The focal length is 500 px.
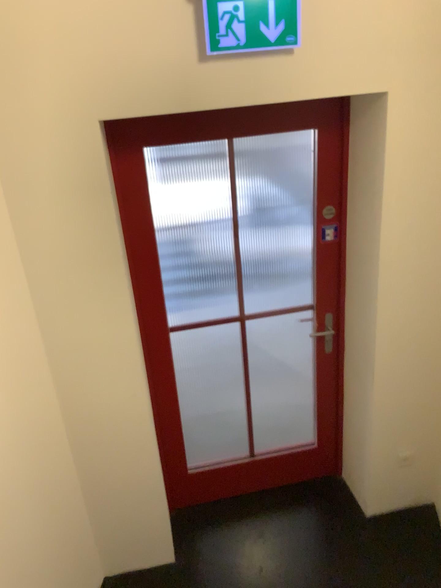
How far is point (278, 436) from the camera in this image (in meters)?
3.37

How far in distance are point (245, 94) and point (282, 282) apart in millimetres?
1997

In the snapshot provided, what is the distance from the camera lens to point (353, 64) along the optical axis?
1.73 metres

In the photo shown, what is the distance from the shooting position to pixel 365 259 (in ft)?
7.02

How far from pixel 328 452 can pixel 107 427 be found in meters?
1.37

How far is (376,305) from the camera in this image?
84.1 inches

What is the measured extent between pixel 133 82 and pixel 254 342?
242 centimetres

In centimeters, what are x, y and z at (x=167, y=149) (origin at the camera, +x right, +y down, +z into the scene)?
(-22, -59, 205)

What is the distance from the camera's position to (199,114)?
1991 mm

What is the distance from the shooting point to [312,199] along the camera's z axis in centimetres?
229

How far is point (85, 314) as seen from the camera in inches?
74.4

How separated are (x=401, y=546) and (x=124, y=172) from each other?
2.23 m

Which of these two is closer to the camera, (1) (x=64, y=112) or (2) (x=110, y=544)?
(1) (x=64, y=112)

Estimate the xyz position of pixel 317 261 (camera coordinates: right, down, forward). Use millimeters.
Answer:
(457, -146, 2373)

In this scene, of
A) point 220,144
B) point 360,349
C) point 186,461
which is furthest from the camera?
point 186,461

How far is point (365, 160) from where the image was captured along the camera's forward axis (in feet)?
6.56

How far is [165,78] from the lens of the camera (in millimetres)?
1626

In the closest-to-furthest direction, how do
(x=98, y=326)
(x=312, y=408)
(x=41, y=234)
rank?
(x=41, y=234) < (x=98, y=326) < (x=312, y=408)

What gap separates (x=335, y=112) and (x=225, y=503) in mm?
2125

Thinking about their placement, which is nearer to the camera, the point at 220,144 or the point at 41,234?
the point at 41,234

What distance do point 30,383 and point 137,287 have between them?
0.64 meters

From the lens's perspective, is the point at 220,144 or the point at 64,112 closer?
the point at 64,112

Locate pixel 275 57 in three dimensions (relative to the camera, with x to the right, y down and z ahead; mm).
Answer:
(182, -789, 1667)
